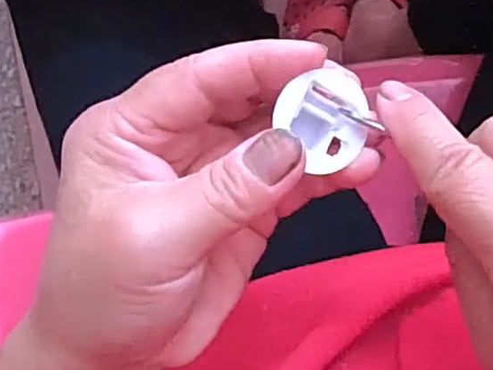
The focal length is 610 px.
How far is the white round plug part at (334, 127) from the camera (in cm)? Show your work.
Edges: (294, 78), (354, 161)
Actual span ≈ 3.4 cm
Apparent span = √((354 - 294)² + (161 - 78)²) = 102 px
Depth = focal length × actual span / apparent span = 610 × 3.4 / 102 = 20.3 cm
